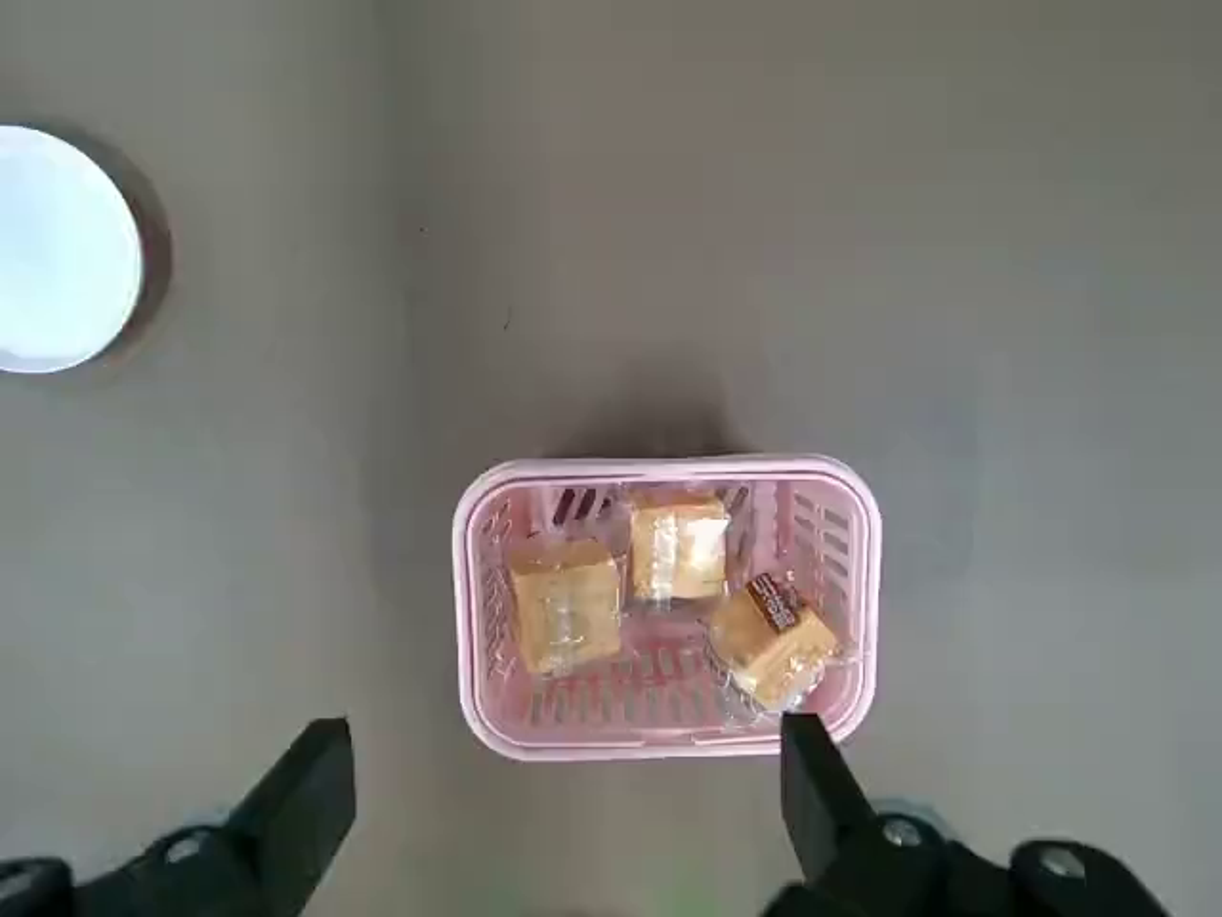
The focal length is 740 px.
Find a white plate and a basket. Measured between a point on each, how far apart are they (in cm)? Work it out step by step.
White plate: pixel (69, 237), depth: about 57.0 cm
Basket: pixel (804, 514), depth: about 58.7 cm
Difference across the image: about 61.4 cm
Depth difference = 58.7 - 57.0 = 1.7 cm
Distance = sqrt(difference across the image^2 + depth difference^2) = sqrt(61.4^2 + 1.7^2) = 61.4 cm
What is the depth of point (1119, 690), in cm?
64.3
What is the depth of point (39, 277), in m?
0.575
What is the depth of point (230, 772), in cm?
64.3
